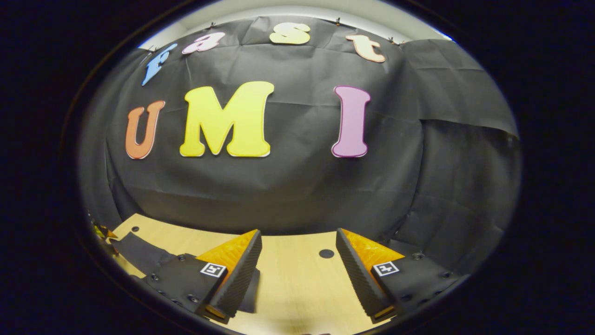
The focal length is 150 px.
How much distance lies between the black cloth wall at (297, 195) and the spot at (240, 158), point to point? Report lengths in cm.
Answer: 27.0
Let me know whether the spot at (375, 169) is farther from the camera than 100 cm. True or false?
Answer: false
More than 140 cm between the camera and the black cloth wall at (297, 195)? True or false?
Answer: false
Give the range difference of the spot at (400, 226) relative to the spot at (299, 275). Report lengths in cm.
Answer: 35.3
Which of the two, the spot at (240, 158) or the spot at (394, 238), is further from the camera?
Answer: spot at (394, 238)
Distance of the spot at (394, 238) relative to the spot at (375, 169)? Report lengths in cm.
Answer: 60.7
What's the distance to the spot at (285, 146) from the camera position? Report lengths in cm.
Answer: 52.3
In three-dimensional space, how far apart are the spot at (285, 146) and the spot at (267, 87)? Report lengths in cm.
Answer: 27.3
